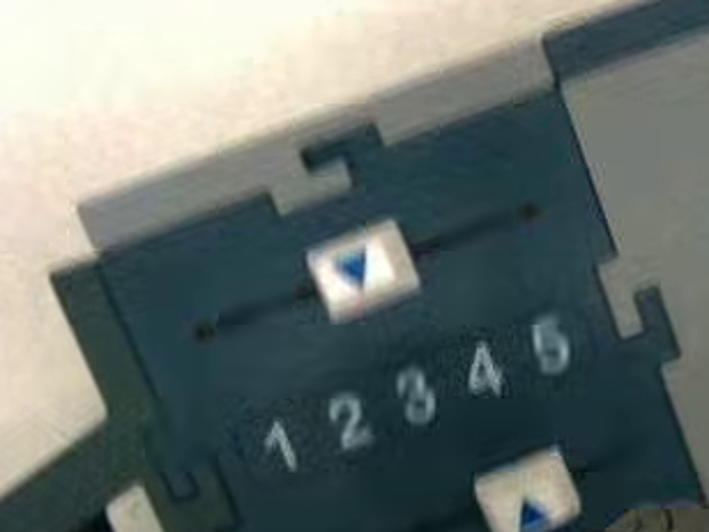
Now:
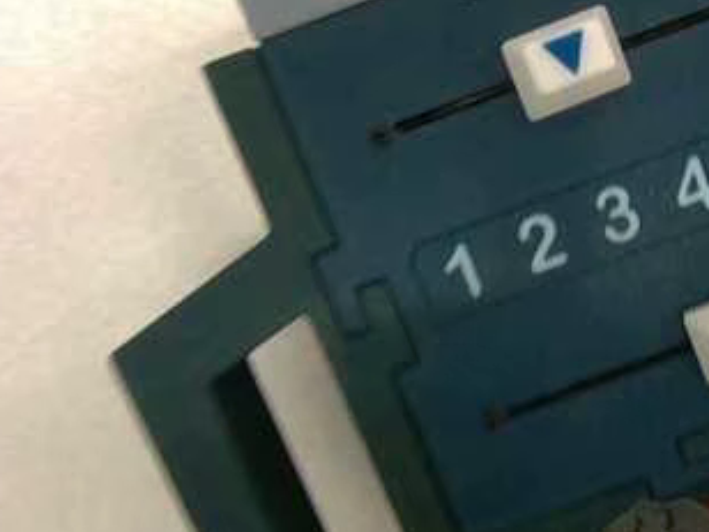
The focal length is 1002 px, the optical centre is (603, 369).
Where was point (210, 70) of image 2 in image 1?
[55, 280]
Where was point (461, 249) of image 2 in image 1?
[277, 427]
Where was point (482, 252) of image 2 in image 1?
[296, 429]
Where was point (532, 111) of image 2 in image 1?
[334, 313]
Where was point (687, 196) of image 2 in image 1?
[476, 380]
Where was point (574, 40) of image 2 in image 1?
[361, 257]
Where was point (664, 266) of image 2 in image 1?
[457, 441]
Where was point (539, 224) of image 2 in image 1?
[347, 406]
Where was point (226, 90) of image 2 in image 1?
[69, 296]
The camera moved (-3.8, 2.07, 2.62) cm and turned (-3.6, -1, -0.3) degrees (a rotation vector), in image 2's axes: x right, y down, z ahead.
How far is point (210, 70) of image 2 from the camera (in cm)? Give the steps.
In image 1: (55, 280)
Lens distortion: small
With the camera's turn undone = (55, 280) rotated by (3.6, 1, 0.3) degrees = (74, 214)
Disparity in y = 214 - 70 = 144 px
Pixels from centre = 214 - 369 = -155 px
Depth = (focal length * move down - pixels from centre * move ahead) / disparity = (1002 * 2.07 - (-155) * 2.62) / 144 = (2074.14 - (-406.1)) / 144 = 2480.24 / 144 = 17.2 cm
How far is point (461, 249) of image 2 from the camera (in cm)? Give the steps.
In image 1: (277, 427)
Lens distortion: small
With the camera's turn undone = (277, 427) rotated by (3.6, 1, 0.3) degrees = (297, 362)
Disparity in x = 297 - 461 = -164 px
Pixels from centre = 297 - 603 = -306 px
Depth = (focal length * move right - pixels from centre * move ahead) / disparity = (1002 * (-3.8) - (-306) * 2.62) / (-164) = (-3807.6 - (-801.72)) / (-164) = -3005.88 / (-164) = 18.3 cm
